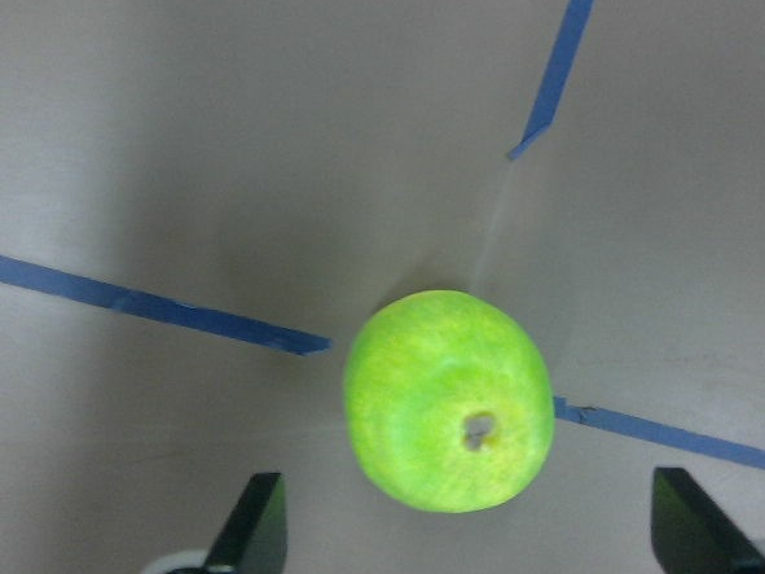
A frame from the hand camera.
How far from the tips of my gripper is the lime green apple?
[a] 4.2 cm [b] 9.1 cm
[a] 4.2 cm
